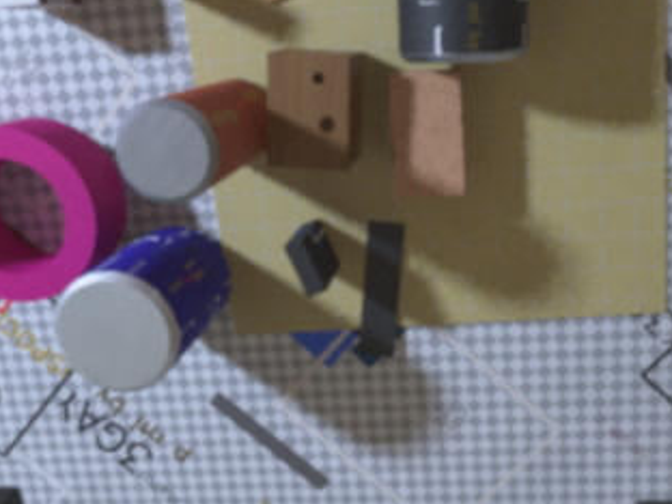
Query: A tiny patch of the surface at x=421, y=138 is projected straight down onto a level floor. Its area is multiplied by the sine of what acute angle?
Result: 90 degrees
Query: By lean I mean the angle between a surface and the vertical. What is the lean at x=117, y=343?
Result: 90 degrees
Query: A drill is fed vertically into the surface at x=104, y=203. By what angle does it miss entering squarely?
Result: 90 degrees
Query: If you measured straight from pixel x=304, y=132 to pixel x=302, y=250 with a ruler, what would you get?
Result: 7 cm
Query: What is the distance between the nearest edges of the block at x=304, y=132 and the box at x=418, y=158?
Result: 2 cm
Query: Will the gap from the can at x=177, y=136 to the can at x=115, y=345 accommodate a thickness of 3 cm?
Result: yes
